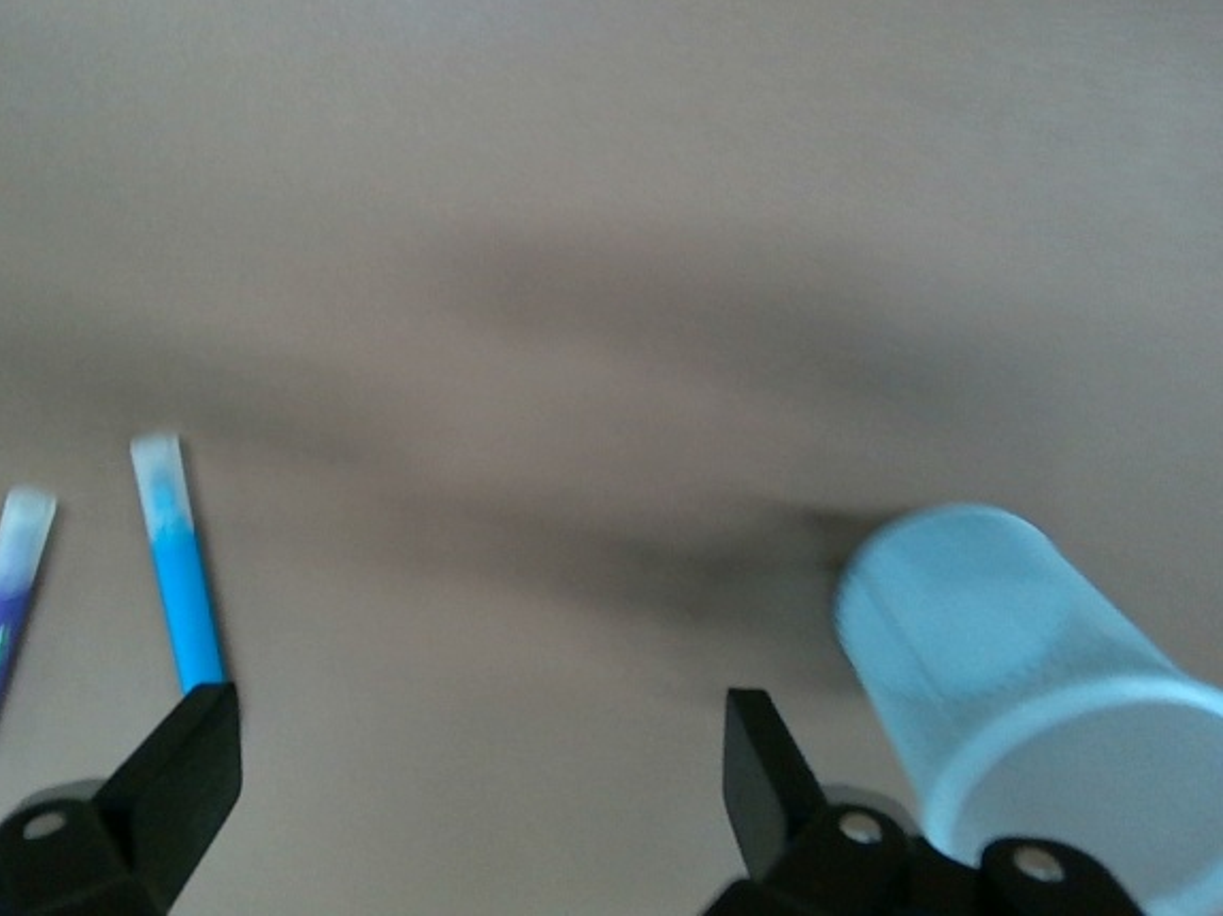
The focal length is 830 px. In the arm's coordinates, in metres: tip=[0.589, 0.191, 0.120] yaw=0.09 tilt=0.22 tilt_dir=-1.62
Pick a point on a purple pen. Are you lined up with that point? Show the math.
Purple pen: pixel (26, 516)
Spot straight below the gripper: (521, 462)
Error right in the picture ≈ -0.174 m
Error up in the picture ≈ -0.019 m
Picture right, in the arm's axes = (cos(yaw), sin(yaw)) = (cos(0.09), sin(0.09)) = (0.996, 0.090)
Picture up, in the arm's axes = (-sin(yaw), cos(yaw)) = (-0.090, 0.996)
Move = error right × picture right + error up × picture up = -0.174 × (0.996, 0.090) + (-0.019) × (-0.090, 0.996) = (-0.172, -0.035) m
Goal = tip + move = (0.589, 0.191) + (-0.172, -0.035) = (0.417, 0.156) m
Length of the move = √((-0.172)² + (-0.035)²) = 0.176 m
Lined up (within 0.02 m)? 0.176 ≥ 0.02, so no
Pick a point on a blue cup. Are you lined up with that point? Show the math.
Blue cup: pixel (1036, 718)
Spot straight below the gripper: (521, 462)
Error right in the picture ≈ 0.131 m
Error up in the picture ≈ -0.030 m
Picture right, in the arm's axes = (cos(yaw), sin(yaw)) = (cos(0.09), sin(0.09)) = (0.996, 0.090)
Picture up, in the arm's axes = (-sin(yaw), cos(yaw)) = (-0.090, 0.996)
Move = error right × picture right + error up × picture up = 0.131 × (0.996, 0.090) + (-0.030) × (-0.090, 0.996) = (0.133, -0.018) m
Goal = tip + move = (0.589, 0.191) + (0.133, -0.018) = (0.722, 0.173) m
Length of the move = √(0.133² + (-0.018)²) = 0.134 m
Lined up (within 0.02 m)? 0.134 ≥ 0.02, so no
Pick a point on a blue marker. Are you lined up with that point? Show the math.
Blue marker: pixel (154, 452)
Spot straight below the gripper: (521, 462)
Error right in the picture ≈ -0.126 m
Error up in the picture ≈ 0.004 m
Picture right, in the arm's axes = (cos(yaw), sin(yaw)) = (cos(0.09), sin(0.09)) = (0.996, 0.090)
Picture up, in the arm's axes = (-sin(yaw), cos(yaw)) = (-0.090, 0.996)
Move = error right × picture right + error up × picture up = -0.126 × (0.996, 0.090) + 0.004 × (-0.090, 0.996) = (-0.126, -0.007) m
Goal = tip + move = (0.589, 0.191) + (-0.126, -0.007) = (0.463, 0.184) m
Length of the move = √((-0.126)² + (-0.007)²) = 0.126 m
Lined up (within 0.02 m)? 0.126 ≥ 0.02, so no
